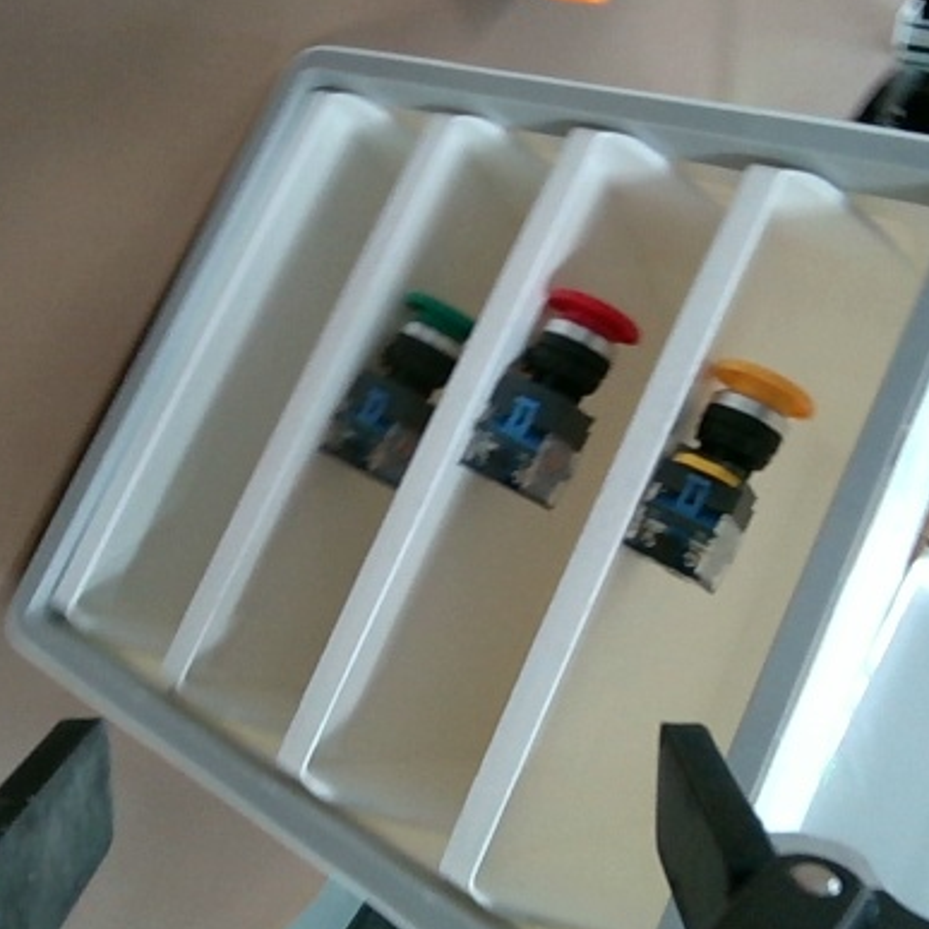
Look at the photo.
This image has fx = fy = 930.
fingertips → the button @ (x=728, y=459) (inches): 7.7
